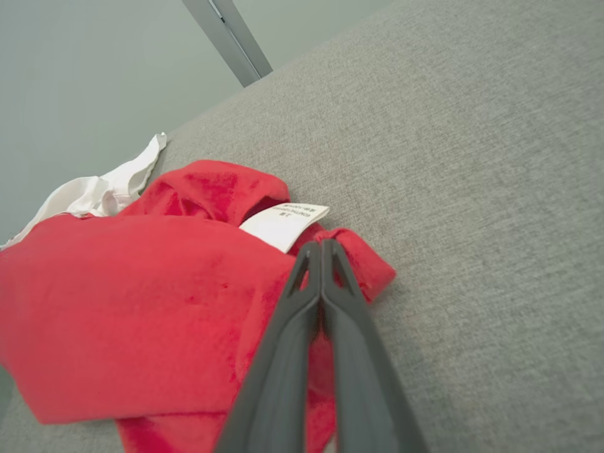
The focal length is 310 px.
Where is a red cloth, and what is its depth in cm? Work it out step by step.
Position in the image: (126, 299)
Edge pixels: (35, 414), (284, 183)
Span in pixels = √((284 - 35)² + (414 - 183)²) = 340 px
Actual span ≈ 15.8 cm
Distance = focal length · actual span / span in pixels = 310 · 15.8 / 340 = 14.4 cm
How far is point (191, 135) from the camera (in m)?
0.307
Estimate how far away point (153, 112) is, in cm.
66.6
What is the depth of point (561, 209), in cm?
10.7
